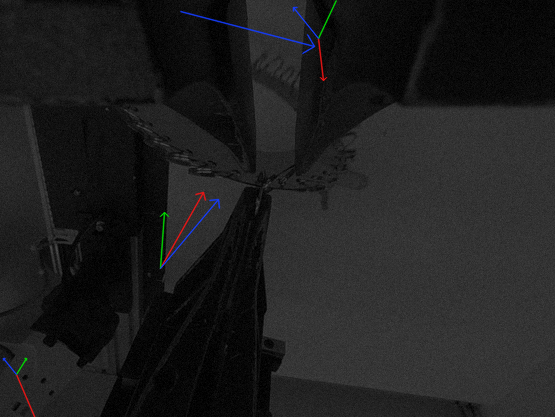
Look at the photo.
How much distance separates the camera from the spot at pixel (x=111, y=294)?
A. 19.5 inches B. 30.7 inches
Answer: A.
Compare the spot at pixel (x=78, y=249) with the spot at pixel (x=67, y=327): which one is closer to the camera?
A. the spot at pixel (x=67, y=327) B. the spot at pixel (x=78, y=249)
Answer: A.
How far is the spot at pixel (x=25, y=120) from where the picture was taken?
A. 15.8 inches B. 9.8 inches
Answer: A.
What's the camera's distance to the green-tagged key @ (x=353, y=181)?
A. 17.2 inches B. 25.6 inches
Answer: A.
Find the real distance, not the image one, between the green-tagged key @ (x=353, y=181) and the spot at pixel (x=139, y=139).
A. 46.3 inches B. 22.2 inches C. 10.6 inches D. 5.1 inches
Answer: C.
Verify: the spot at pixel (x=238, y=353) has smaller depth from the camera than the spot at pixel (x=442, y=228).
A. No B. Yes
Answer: B.
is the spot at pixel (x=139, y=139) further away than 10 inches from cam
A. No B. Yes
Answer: B.
